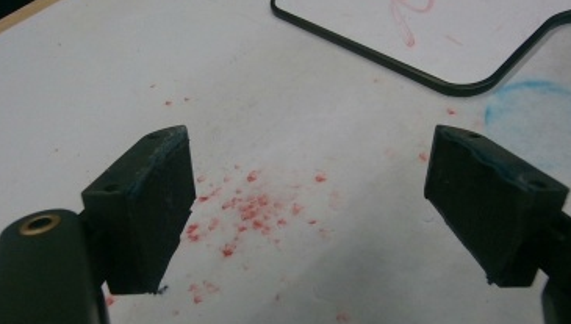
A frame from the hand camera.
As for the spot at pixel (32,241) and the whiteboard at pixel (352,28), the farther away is the whiteboard at pixel (352,28).
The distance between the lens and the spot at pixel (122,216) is 2.8 inches.
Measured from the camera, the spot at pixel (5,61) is 11.3 inches away.
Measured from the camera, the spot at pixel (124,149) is 7.6 inches away.
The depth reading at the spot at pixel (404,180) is 5.6 inches.
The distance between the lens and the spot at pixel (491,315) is 4.3 inches.
